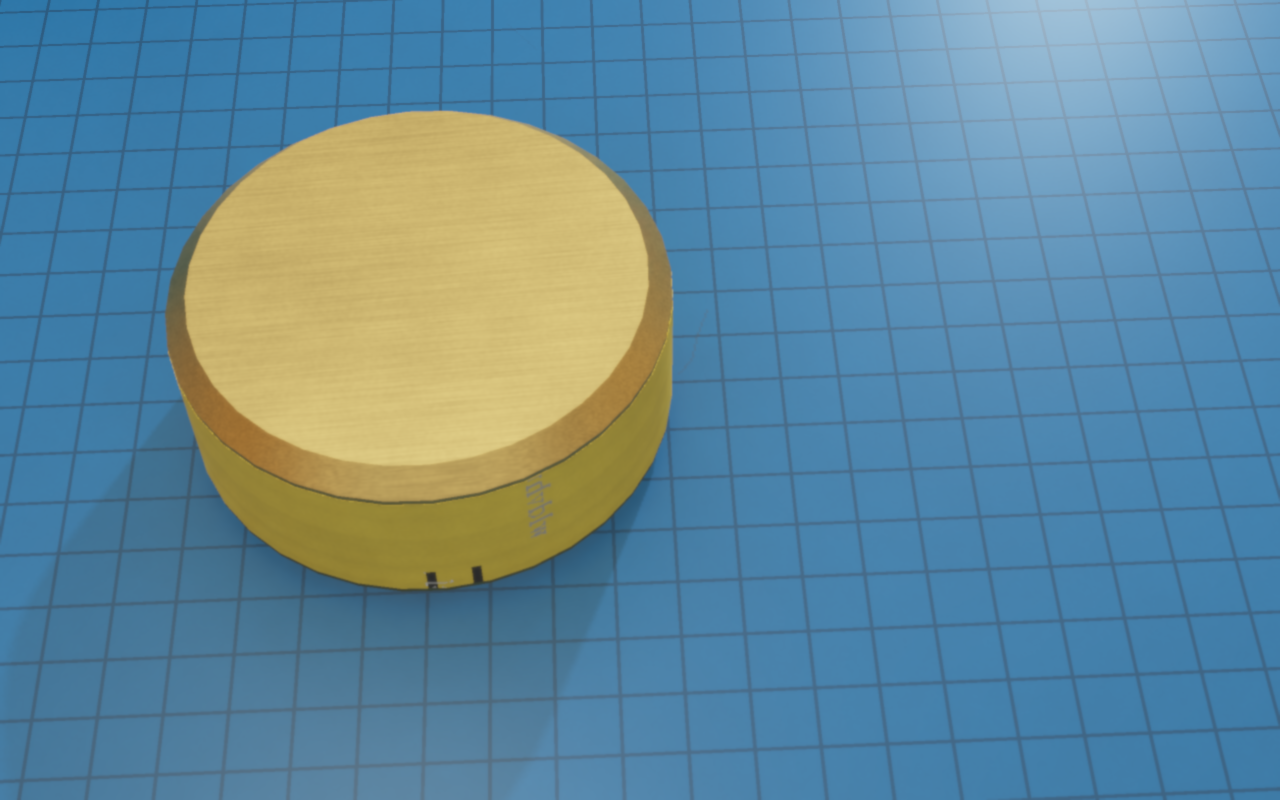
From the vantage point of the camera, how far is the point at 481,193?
13.01 inches

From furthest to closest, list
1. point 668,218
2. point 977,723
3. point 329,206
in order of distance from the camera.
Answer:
point 668,218 → point 329,206 → point 977,723

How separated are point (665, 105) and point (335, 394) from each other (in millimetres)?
118

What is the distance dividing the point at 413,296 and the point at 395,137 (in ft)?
0.12

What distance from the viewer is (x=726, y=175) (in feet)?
1.25

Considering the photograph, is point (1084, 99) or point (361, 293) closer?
point (361, 293)

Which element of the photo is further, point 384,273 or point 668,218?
point 668,218

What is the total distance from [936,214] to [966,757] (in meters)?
0.12

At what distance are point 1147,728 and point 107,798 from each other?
16.5cm

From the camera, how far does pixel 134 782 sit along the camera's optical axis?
0.30 meters

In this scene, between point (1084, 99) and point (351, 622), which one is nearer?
point (351, 622)

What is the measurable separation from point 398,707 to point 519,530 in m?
0.04

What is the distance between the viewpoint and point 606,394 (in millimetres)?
306

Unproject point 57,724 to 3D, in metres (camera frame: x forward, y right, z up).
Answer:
(0.309, -0.094, -0.052)

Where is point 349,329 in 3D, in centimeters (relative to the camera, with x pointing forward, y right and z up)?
(31.3, -4.7, 1.1)

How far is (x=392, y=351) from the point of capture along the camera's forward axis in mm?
310

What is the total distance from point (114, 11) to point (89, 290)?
0.08 metres

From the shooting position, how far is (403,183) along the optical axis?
13.07 inches

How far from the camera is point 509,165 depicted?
33.4cm

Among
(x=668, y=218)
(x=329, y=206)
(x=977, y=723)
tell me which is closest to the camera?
(x=977, y=723)

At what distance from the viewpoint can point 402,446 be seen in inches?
11.76

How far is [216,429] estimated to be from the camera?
305 millimetres

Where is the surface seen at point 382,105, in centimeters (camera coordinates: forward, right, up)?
(39.3, -5.3, 6.0)
